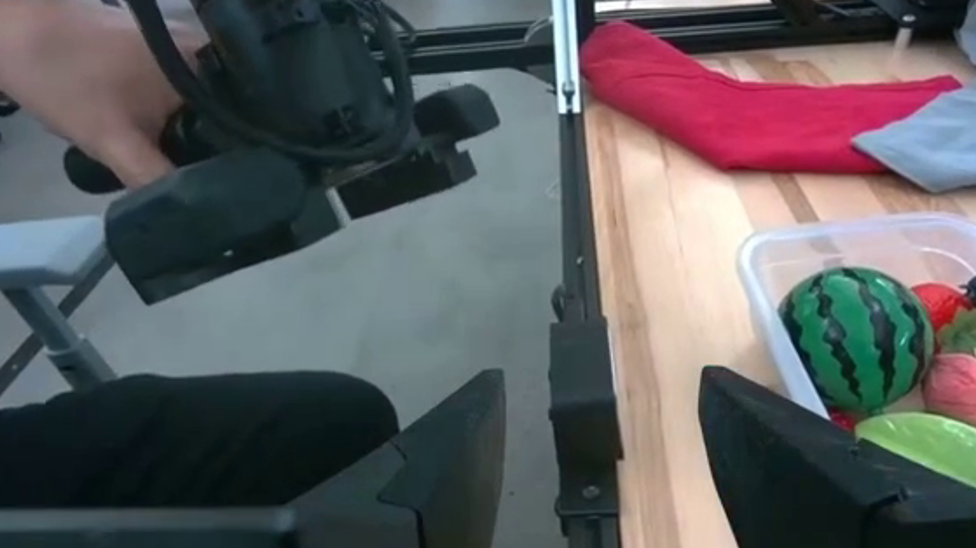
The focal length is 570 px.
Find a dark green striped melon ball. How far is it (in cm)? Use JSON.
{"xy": [852, 315], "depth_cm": 21.8}
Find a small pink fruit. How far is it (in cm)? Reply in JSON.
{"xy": [969, 390], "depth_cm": 21.1}
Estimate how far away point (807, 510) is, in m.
0.070
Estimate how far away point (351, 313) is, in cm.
158.3
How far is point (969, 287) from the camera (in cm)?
25.0
